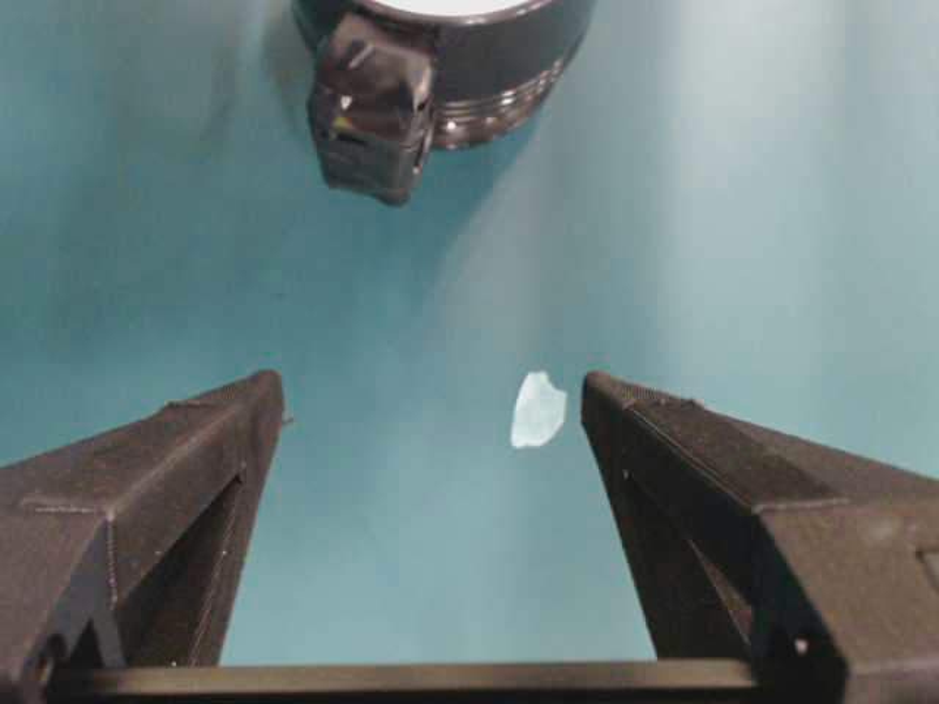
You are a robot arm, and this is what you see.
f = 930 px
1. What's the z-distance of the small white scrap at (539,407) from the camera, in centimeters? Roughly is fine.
approx. 22 centimeters
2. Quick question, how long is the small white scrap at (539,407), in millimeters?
approx. 18 millimeters
